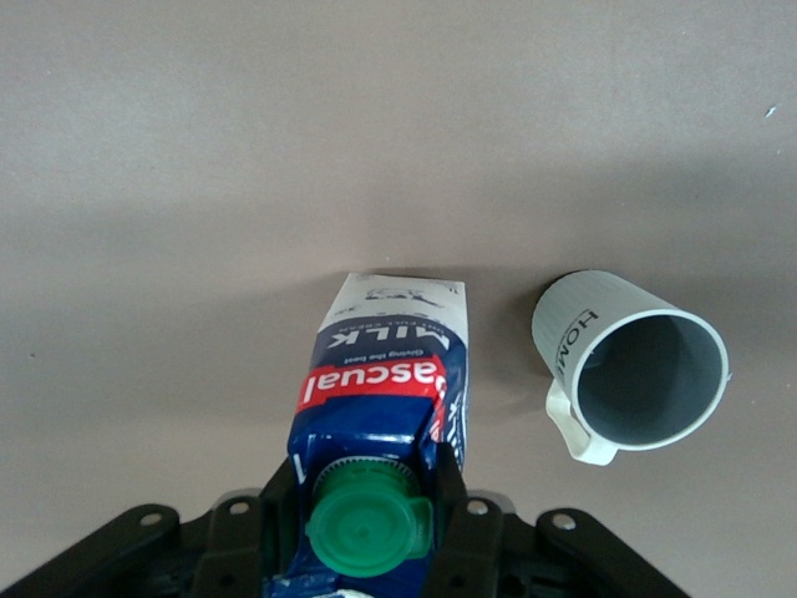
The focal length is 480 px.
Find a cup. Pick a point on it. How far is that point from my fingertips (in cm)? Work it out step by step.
Where the fingertips would meet: pixel (372, 486), depth ≈ 16.4 cm
Cup: pixel (638, 366), depth ≈ 31.5 cm
Ahead = object depth − fingertip depth = 31.5 − 16.4 = 15.1 cm
Right of the fingertips ≈ 16.5 cm
Down from the fingertips ≈ -2.1 cm
Total distance = √(ahead² + right² + down²) = √(15.1² + 16.5² + (-2.1)²) = 22.5 cm
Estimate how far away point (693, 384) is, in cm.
26.8
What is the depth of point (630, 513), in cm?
39.5
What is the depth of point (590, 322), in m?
0.260
